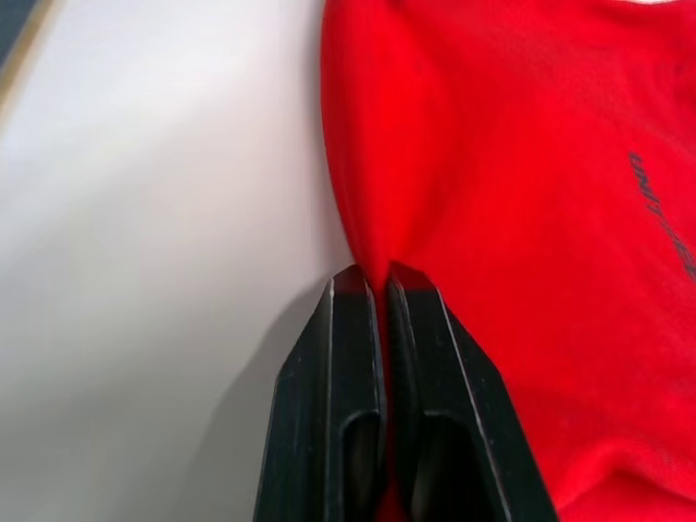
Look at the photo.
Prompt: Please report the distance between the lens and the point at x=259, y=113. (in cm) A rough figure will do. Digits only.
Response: 12

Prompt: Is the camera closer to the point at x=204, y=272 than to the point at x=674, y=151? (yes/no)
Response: yes

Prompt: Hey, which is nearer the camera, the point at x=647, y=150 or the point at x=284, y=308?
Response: point at x=284, y=308

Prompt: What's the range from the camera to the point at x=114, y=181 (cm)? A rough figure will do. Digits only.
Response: 10

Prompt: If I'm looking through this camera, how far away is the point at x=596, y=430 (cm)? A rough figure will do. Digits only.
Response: 9

